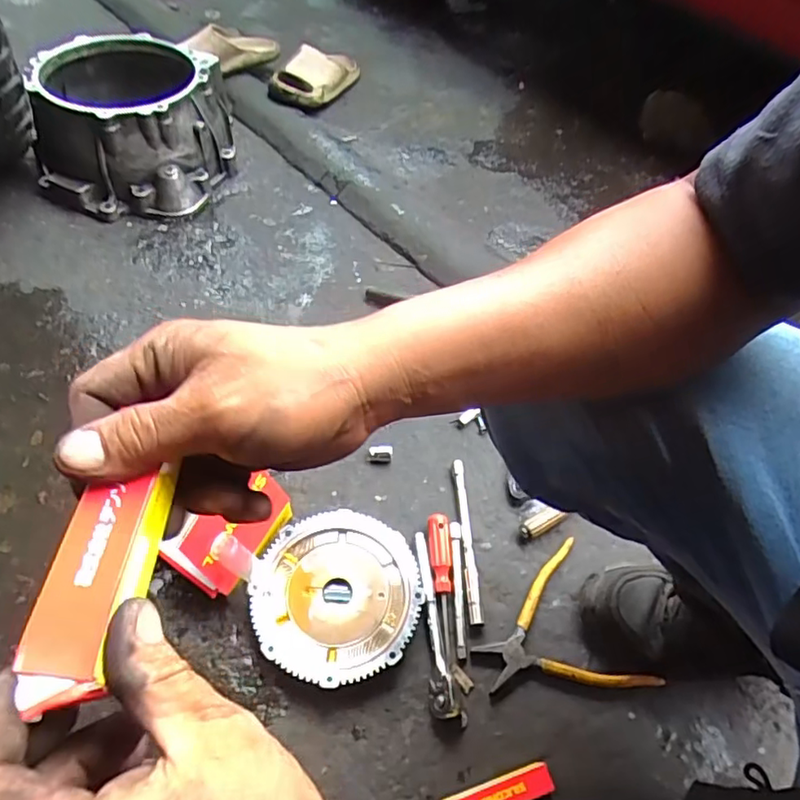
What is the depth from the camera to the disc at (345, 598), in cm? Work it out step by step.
Edges: (335, 510), (335, 688)
Actual size parallel to the image plane ≈ 19.9 cm
Apparent size = 688 − 510 = 178 px
Focal length ≈ 580 px
Depth = focal length × actual size ÷ apparent size = 580 × 19.9 ÷ 178 = 64.8 cm
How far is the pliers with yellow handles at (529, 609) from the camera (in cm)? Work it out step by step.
Edges: (567, 537), (662, 686)
Actual size parallel to the image plane ≈ 19.6 cm
Apparent size = √((662 − 567)² + (686 − 537)²) = 177 px
Depth = focal length × actual size ÷ apparent size = 580 × 19.6 ÷ 177 = 64.2 cm
